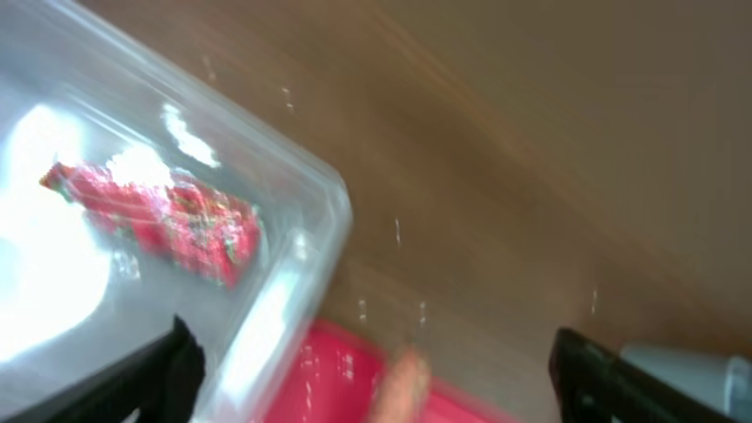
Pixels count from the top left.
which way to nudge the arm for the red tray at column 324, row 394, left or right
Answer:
Left
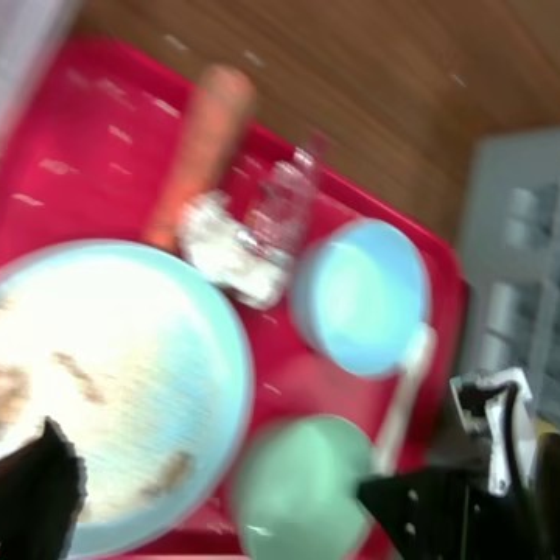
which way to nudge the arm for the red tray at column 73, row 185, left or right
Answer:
Left
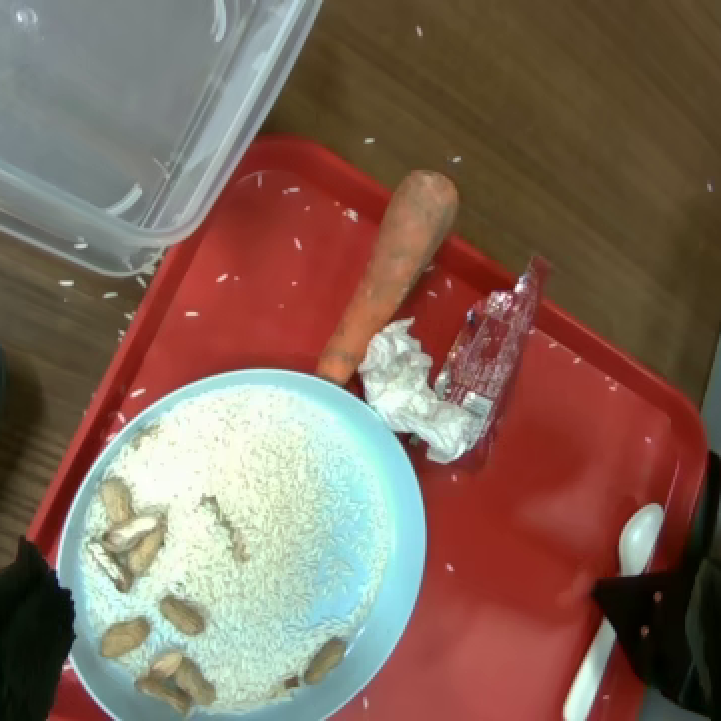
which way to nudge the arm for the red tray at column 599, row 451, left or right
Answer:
Right
